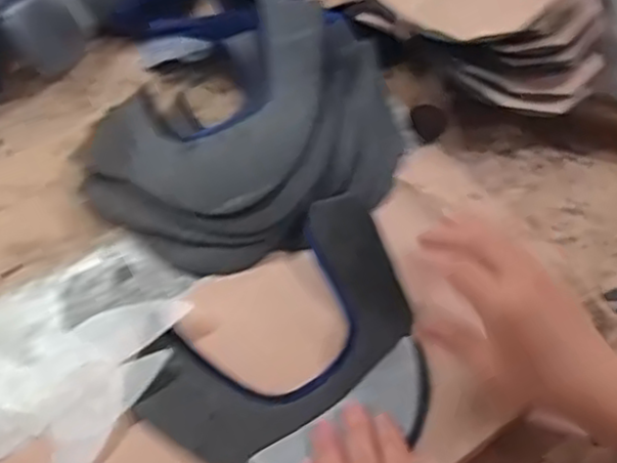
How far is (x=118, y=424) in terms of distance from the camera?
0.486 metres

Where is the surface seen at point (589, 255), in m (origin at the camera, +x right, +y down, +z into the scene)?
(0.211, 0.017, 0.514)

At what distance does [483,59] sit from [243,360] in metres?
0.288

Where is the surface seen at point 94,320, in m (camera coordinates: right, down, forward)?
(-0.142, 0.063, 0.531)

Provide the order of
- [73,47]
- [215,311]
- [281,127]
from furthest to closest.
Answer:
[73,47] > [281,127] > [215,311]

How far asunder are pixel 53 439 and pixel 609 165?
0.447 meters

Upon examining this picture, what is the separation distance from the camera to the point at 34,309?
547mm

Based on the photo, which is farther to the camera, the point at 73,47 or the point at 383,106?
the point at 73,47

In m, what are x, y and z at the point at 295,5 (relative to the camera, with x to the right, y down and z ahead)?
(-0.005, -0.177, 0.612)

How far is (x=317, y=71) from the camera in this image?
0.585 metres

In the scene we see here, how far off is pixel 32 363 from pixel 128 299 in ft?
0.239

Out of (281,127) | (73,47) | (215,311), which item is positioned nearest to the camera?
(215,311)

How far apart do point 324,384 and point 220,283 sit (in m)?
0.107

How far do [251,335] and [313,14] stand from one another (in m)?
0.269

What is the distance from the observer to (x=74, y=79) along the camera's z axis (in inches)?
27.47

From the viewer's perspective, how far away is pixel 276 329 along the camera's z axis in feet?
1.628

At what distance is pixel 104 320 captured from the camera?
1.736 ft

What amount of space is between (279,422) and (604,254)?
0.266m

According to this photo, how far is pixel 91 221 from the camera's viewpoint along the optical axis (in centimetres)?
61.6

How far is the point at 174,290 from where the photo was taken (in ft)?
1.772

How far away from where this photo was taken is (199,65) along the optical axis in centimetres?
68.8

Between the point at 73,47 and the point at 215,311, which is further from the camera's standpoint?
the point at 73,47
